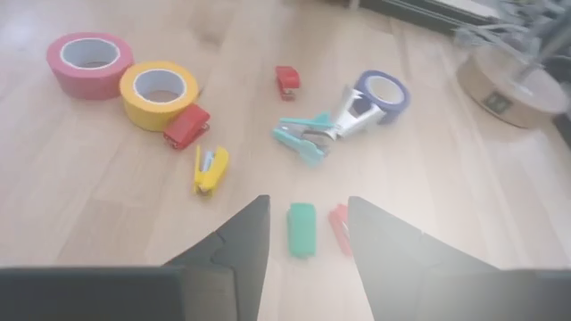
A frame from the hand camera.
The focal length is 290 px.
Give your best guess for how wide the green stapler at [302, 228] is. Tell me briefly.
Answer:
I'd estimate 20 mm.
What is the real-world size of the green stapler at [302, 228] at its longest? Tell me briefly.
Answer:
40 mm end to end.
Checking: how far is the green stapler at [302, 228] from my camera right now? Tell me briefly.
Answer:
The green stapler at [302, 228] sits about 207 mm away.
